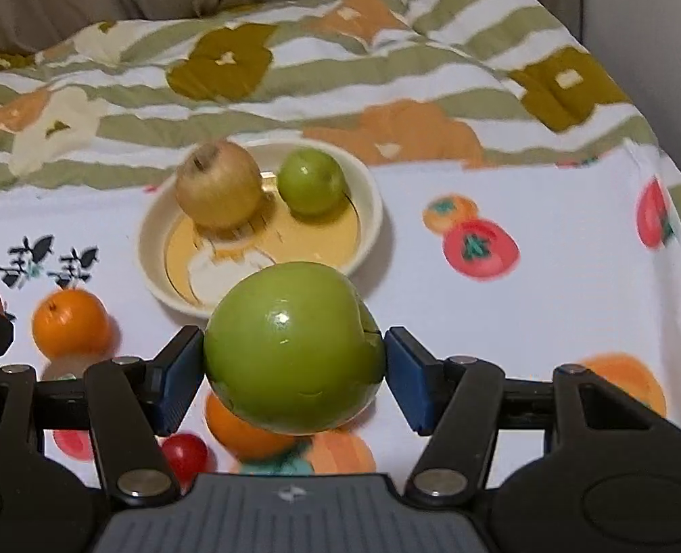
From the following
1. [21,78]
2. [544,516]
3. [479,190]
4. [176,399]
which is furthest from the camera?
[21,78]

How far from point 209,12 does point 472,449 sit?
1.413 m

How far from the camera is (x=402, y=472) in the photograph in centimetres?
28.0

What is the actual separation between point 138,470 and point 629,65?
134.9 centimetres

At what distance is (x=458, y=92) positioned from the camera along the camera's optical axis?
794 mm

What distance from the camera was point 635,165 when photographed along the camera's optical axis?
1.270 feet

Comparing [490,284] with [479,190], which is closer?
[490,284]

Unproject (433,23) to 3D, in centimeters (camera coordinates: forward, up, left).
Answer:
(103.7, 56.9, -22.4)

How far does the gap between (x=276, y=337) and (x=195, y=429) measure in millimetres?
222

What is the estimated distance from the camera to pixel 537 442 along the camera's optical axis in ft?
0.896

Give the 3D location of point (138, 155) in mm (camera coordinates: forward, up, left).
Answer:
(858, 218, 371)

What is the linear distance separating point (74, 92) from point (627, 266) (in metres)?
1.142

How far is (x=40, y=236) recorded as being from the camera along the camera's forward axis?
0.456 metres

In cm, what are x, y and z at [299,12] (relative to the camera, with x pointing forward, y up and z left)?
(117.0, 67.5, 9.6)

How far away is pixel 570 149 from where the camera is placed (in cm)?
69.7

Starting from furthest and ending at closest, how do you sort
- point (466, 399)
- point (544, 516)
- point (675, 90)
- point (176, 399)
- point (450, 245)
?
point (675, 90)
point (450, 245)
point (176, 399)
point (466, 399)
point (544, 516)

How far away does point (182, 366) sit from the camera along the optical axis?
11.7cm

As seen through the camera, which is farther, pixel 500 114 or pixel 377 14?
pixel 377 14

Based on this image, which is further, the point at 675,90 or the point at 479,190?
the point at 675,90

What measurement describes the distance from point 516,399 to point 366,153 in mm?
698

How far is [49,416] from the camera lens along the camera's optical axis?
0.278ft

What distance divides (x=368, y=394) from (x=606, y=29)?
138.0 cm

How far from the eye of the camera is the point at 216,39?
1.029m
